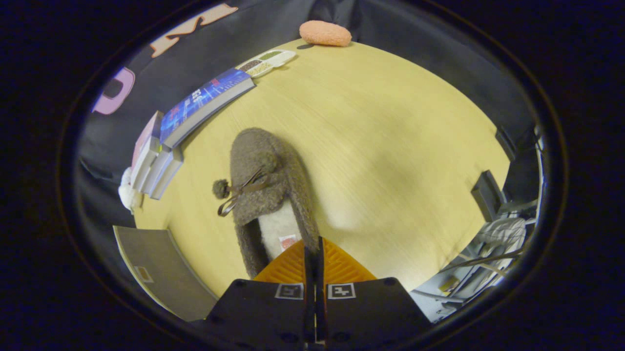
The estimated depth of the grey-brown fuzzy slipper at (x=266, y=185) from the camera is 15 cm.
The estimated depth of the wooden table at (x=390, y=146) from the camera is 19 cm.
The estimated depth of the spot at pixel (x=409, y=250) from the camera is 15 cm.
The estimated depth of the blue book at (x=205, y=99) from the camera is 25 cm.
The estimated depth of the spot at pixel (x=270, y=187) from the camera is 15 cm.
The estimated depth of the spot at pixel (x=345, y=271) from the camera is 9 cm.
